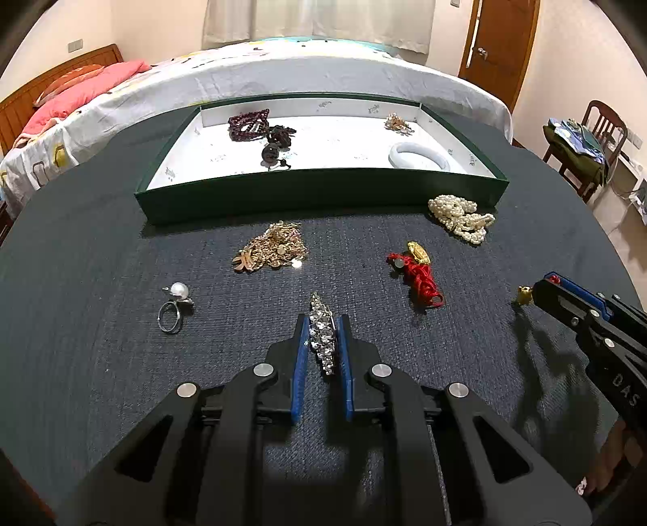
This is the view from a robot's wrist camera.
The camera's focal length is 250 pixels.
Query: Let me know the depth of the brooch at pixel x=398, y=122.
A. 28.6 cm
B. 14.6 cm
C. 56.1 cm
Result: A
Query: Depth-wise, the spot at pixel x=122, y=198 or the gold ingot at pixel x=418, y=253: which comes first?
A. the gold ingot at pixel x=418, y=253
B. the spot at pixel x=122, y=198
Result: A
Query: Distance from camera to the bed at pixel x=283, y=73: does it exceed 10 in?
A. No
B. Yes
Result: B
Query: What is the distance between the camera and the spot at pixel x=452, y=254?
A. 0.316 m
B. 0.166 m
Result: B
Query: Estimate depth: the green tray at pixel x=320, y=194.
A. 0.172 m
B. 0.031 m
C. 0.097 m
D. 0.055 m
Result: A
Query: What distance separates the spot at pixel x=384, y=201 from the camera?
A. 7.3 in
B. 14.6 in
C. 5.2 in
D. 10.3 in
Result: A
